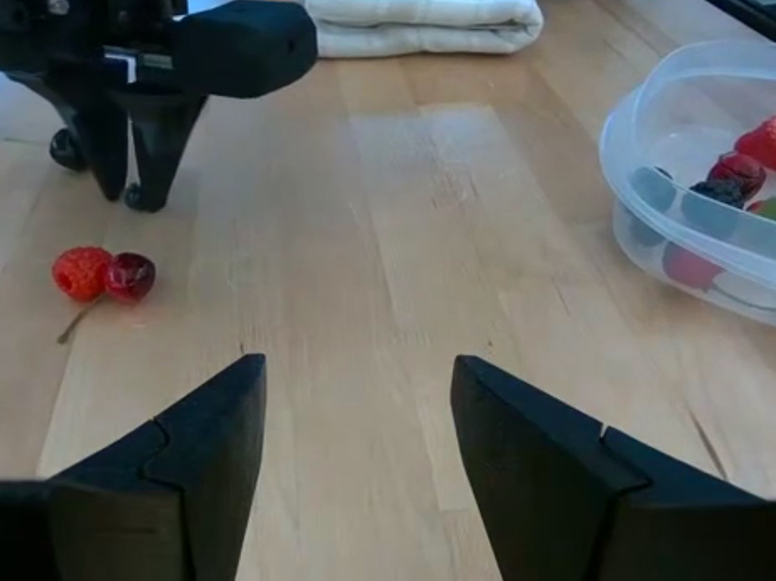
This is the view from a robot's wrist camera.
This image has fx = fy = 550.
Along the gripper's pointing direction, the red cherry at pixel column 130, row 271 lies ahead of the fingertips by 13.0 cm.
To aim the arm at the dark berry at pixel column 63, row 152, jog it 15.6 cm left and 2.0 cm up.
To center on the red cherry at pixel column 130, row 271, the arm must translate left.
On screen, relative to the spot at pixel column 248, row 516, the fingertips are higher.
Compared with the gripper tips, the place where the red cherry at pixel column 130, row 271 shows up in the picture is higher.
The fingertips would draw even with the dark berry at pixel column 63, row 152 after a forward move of 22.5 cm.
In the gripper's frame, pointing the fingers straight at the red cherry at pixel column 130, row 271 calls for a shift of 9.1 cm left and 2.1 cm down.
